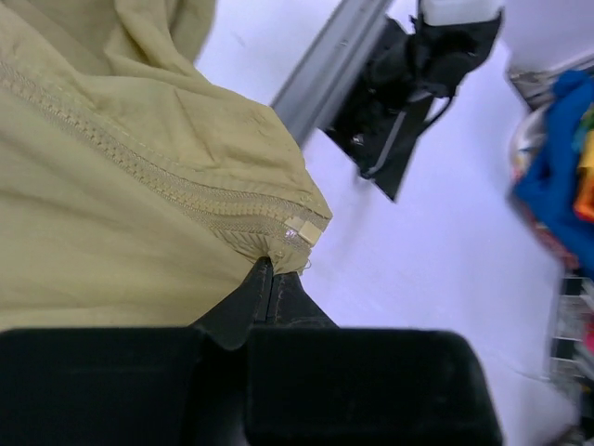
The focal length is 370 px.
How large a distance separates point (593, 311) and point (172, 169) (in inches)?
24.36

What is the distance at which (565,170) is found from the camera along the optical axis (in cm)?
48.9

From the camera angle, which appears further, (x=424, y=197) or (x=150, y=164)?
(x=424, y=197)

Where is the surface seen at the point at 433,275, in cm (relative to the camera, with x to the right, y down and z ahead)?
(17.0, 5.8, 42.9)

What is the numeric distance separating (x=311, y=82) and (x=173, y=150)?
0.739 feet

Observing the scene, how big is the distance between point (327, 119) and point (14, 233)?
0.282m

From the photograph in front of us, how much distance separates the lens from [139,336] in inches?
1.34

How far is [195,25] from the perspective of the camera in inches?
12.15

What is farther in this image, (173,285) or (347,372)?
(173,285)

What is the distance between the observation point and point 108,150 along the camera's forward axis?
195 mm

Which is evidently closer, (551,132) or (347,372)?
(347,372)

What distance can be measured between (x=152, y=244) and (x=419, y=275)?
30.7cm

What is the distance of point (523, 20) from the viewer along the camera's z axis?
1.828 feet

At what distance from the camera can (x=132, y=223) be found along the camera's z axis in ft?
0.687

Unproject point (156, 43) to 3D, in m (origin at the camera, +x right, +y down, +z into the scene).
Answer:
(-0.094, -0.129, 0.254)

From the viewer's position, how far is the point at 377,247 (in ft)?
1.270

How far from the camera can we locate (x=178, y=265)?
21.7cm
